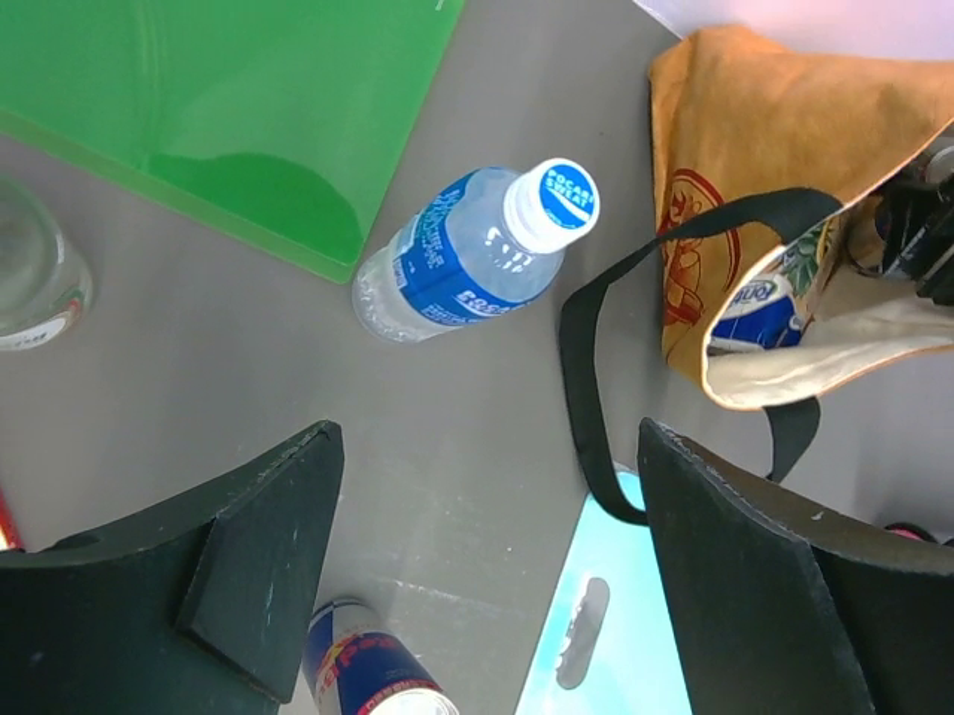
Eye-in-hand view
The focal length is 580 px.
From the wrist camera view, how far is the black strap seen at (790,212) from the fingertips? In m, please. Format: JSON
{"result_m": 0.220}
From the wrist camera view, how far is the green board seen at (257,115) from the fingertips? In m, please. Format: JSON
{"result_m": 0.307}
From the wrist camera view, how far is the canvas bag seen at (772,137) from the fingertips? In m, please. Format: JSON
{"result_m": 0.304}
